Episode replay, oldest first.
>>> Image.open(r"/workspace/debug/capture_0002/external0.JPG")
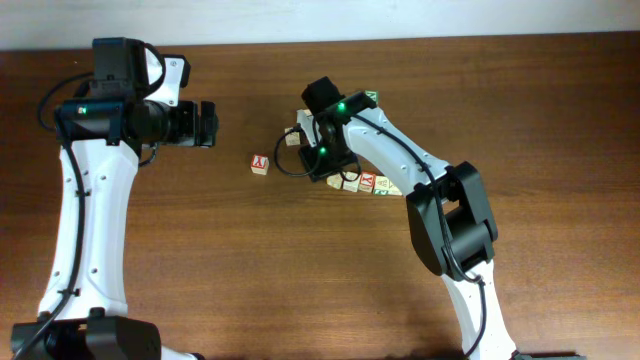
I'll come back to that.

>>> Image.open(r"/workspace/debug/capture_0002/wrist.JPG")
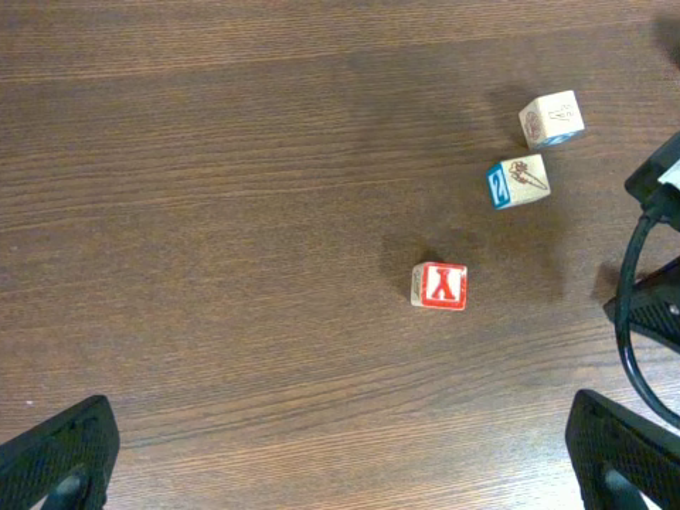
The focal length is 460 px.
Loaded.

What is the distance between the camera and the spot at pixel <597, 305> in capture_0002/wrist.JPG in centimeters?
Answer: Roughly 34.9 cm.
